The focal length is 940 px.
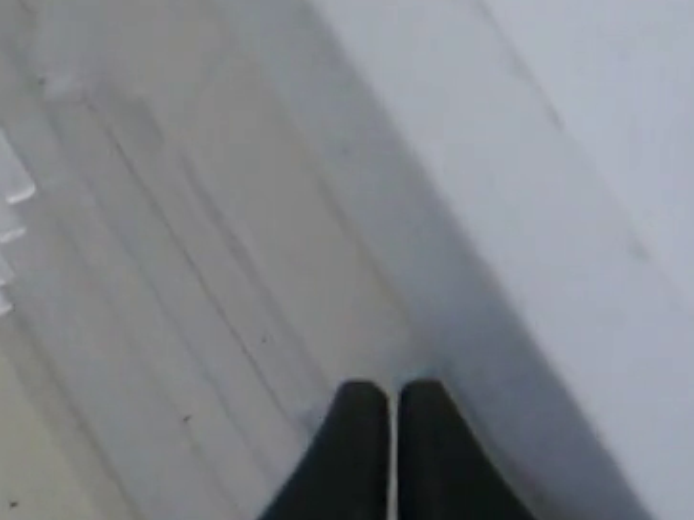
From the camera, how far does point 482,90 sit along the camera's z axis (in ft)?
0.323

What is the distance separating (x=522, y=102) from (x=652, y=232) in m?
0.020

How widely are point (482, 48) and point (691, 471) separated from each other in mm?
48

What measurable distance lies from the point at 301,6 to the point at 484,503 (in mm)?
52

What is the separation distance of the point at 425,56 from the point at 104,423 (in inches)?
9.35

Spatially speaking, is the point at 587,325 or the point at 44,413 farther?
the point at 44,413

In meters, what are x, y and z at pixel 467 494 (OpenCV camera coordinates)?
(0.011, 0.022, 0.089)

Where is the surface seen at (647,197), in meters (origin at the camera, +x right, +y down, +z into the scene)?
(0.034, -0.007, 0.104)

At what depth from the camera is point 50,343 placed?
0.974 feet

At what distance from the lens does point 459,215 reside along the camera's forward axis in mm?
92

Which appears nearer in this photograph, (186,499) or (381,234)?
(381,234)

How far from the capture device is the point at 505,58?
0.102 metres

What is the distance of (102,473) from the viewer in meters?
0.305

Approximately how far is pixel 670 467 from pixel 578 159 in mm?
33

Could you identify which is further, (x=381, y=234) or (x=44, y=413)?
(x=44, y=413)

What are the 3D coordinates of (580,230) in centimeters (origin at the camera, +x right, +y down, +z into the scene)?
(2.4, -0.3, 9.8)

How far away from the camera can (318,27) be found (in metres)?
0.094

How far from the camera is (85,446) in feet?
1.003

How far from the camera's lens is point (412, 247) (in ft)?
0.324

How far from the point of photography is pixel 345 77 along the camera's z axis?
9.5cm
